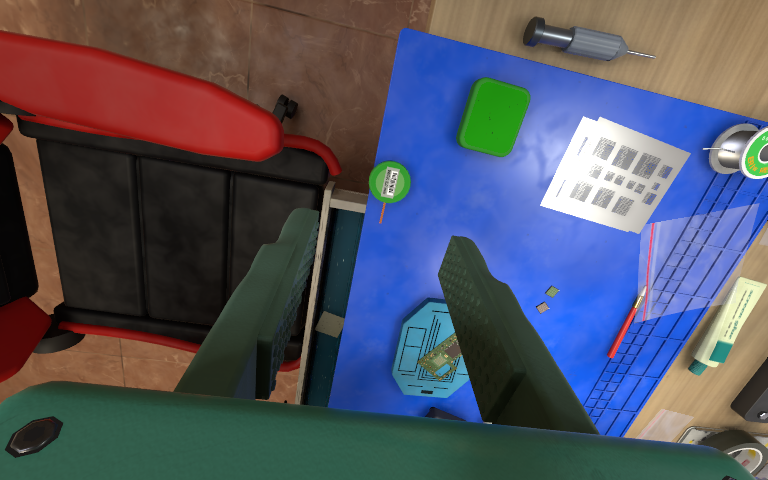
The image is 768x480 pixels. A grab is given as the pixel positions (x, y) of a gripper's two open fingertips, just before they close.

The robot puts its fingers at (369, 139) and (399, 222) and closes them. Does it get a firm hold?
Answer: Yes

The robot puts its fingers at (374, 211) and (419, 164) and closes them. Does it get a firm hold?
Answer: Yes

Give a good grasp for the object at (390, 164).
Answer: [[358, 193], [420, 168]]

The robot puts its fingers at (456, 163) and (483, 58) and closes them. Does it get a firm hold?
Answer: Yes

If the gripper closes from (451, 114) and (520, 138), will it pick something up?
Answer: Yes

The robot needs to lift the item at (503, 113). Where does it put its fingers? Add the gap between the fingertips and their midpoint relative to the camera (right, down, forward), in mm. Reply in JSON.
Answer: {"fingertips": [[449, 108], [527, 128]], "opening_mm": 70, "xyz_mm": [88, -101, 264]}

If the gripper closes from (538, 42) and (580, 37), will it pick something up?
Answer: No

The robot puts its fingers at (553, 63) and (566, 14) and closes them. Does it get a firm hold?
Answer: Yes

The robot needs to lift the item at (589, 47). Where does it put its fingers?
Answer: [[581, 73], [600, 16]]

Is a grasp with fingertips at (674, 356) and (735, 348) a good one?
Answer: Yes

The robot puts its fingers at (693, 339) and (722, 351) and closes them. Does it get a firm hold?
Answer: Yes

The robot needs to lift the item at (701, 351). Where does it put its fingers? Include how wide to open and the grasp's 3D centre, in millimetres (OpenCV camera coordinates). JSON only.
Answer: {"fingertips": [[694, 321], [732, 352]], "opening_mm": 80, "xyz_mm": [382, 113, 366]}

